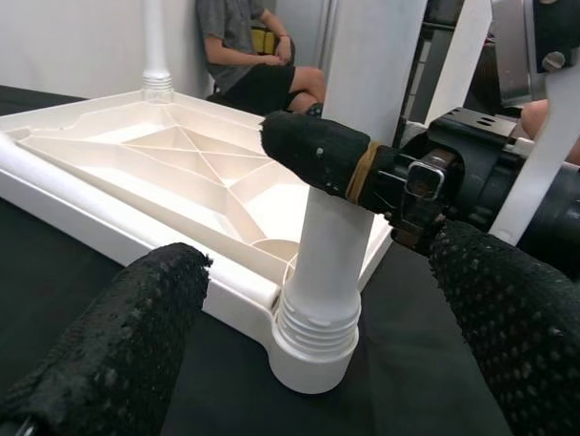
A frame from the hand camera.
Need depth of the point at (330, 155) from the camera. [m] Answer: That's 0.157 m.
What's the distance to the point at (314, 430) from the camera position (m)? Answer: The depth is 0.217 m.
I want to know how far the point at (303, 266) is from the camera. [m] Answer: Maybe 0.203 m.
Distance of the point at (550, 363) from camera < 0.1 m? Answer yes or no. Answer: yes
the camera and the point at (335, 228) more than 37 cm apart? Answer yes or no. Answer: no
